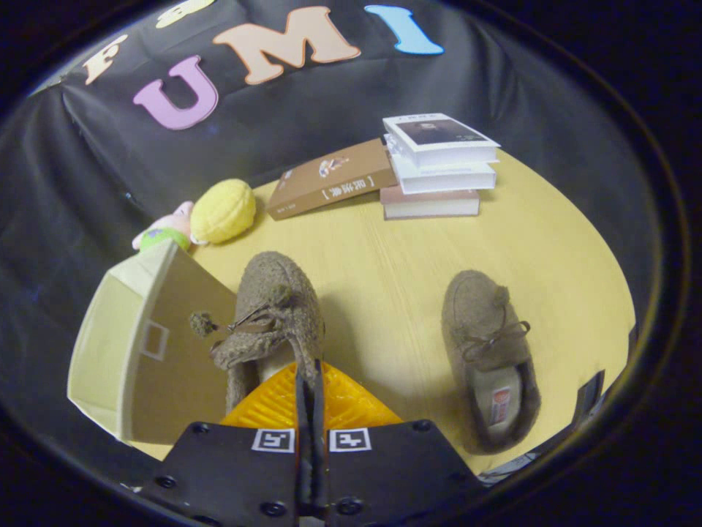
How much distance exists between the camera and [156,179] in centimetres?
63.7

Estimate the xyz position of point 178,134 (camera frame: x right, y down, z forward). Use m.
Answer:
(-0.554, -0.522, 0.537)

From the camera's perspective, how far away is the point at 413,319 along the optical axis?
29.4 cm

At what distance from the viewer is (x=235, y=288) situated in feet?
1.285

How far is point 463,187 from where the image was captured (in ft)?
1.174

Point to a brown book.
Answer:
(330, 179)

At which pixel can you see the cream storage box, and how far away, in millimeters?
[161,351], 164 millimeters

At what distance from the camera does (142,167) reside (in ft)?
1.890

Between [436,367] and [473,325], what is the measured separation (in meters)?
0.089

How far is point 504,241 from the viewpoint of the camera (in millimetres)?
328

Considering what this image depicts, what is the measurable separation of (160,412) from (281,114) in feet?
2.694

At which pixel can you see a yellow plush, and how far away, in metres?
(222, 211), 0.430 metres

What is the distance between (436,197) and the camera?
0.366 metres

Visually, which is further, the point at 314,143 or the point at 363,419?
the point at 314,143

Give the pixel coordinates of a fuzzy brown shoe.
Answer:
(276, 307)

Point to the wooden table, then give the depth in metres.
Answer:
[395,271], 0.343 metres

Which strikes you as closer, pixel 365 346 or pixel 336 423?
pixel 336 423

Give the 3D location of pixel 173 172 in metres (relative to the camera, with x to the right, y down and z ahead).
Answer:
(-0.628, -0.401, 0.642)

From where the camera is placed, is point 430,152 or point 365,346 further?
point 430,152

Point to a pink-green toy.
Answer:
(161,233)

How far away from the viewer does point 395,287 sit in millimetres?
328

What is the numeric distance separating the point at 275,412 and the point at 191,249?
22.67 inches

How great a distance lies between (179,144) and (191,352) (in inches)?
31.63
